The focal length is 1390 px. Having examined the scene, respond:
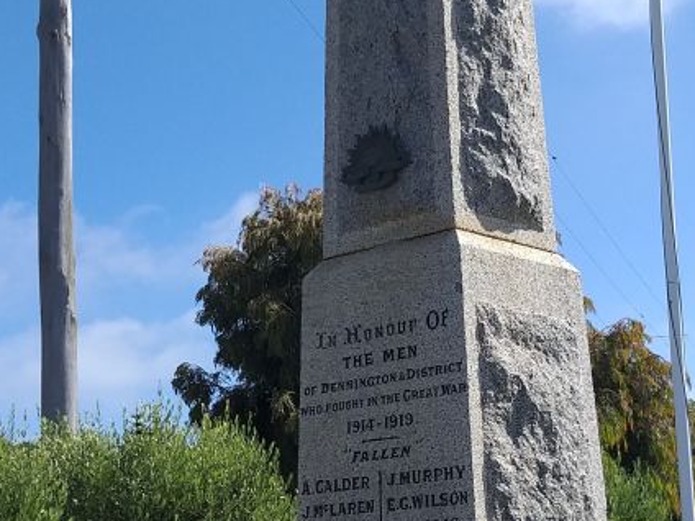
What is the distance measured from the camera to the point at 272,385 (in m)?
19.6

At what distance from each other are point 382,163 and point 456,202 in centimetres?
38

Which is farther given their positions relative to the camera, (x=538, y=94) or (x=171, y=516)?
(x=171, y=516)

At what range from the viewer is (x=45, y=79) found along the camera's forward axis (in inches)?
460

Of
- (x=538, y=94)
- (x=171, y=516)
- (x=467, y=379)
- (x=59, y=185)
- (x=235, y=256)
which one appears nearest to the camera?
(x=467, y=379)

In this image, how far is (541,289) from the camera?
17.5ft

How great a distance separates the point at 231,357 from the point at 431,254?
1515 cm

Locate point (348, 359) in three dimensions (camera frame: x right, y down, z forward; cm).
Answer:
(0, 38, 526)

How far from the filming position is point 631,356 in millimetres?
22738

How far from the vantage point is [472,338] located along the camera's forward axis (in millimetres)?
4905

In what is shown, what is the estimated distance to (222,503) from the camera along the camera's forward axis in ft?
30.2

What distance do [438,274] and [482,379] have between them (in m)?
0.42

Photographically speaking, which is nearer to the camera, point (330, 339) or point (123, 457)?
point (330, 339)

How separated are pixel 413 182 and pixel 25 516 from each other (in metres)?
3.58

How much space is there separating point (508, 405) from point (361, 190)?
41.8 inches

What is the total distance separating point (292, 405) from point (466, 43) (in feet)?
44.1

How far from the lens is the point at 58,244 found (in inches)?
448

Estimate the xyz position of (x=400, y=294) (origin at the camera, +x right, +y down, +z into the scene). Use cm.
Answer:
(20, 12, 513)

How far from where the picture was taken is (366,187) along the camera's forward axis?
17.8 feet

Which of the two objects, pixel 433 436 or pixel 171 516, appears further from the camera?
pixel 171 516

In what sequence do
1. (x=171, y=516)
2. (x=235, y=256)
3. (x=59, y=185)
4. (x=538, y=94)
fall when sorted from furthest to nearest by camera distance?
1. (x=235, y=256)
2. (x=59, y=185)
3. (x=171, y=516)
4. (x=538, y=94)

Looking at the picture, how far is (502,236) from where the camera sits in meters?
5.32

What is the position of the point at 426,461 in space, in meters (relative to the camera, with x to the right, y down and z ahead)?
(0.28, 0.71, 4.87)
